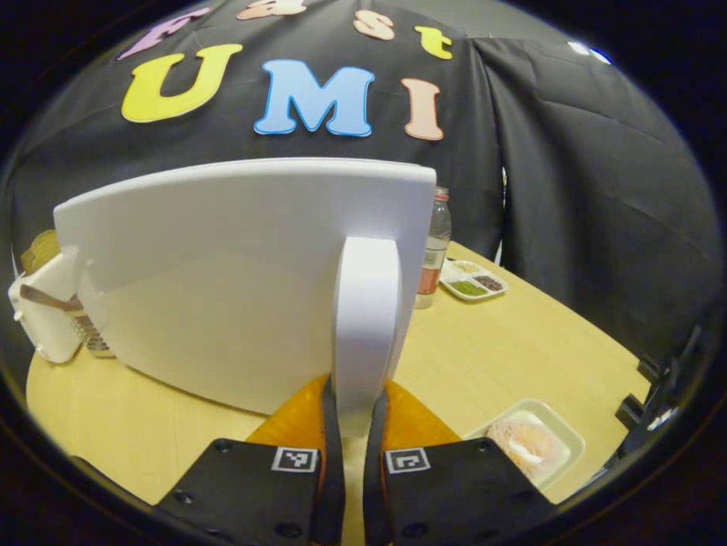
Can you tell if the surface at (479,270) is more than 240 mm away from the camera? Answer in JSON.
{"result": true}
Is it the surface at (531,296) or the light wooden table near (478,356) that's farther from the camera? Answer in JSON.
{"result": "surface at (531,296)"}
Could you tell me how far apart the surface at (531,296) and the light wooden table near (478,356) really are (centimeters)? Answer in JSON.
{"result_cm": 30.1}
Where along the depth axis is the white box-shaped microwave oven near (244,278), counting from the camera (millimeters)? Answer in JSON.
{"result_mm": 113}
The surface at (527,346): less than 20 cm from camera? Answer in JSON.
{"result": false}
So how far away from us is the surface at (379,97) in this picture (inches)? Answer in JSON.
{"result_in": 25.2}
